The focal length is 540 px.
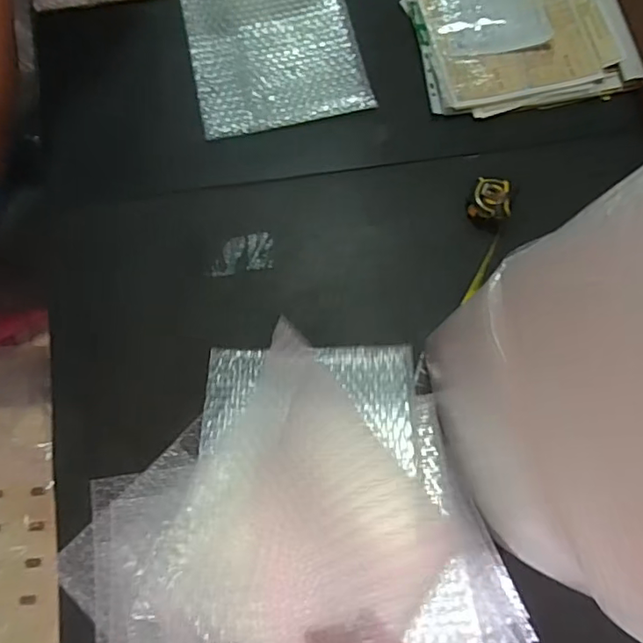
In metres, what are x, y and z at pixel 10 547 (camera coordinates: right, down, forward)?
(-0.480, 0.348, 0.855)

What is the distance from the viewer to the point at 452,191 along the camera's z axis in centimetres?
68.3

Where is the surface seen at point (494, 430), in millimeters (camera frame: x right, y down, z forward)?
(144, 90, 449)

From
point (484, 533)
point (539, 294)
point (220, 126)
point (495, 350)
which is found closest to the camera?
point (539, 294)

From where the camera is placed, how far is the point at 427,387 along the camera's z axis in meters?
0.63

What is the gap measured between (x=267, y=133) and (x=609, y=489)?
58.9 cm

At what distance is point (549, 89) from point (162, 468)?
0.69 metres

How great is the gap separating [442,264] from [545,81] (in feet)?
0.95

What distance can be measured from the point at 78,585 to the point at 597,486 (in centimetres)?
51.8

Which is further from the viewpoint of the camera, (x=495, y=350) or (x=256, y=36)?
(x=256, y=36)

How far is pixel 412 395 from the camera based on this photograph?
60.8 centimetres

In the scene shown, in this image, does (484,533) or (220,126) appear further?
(220,126)

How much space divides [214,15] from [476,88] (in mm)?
387

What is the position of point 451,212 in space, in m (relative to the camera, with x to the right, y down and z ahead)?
(0.165, -0.139, 0.679)

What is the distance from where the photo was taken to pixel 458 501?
0.58 meters

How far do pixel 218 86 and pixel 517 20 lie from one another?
0.43m

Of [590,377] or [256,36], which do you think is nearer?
[590,377]

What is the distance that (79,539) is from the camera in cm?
58.8

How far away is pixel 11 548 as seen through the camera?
2.804 ft

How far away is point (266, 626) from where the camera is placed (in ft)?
1.34

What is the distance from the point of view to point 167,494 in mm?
596

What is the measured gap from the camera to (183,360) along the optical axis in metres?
0.66

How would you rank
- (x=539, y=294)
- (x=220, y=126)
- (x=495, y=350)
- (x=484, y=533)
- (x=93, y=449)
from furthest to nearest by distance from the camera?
(x=220, y=126)
(x=93, y=449)
(x=484, y=533)
(x=495, y=350)
(x=539, y=294)
